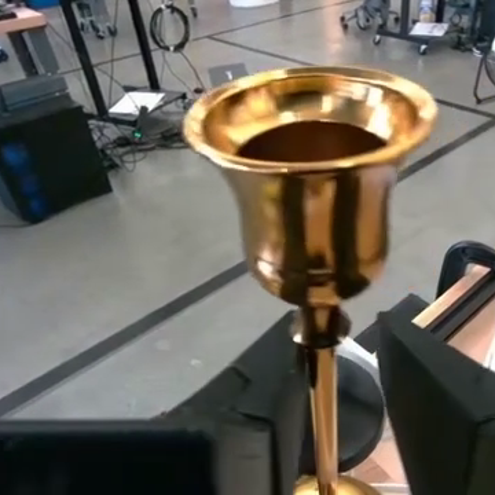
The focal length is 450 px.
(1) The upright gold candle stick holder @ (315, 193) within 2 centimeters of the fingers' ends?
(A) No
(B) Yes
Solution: A
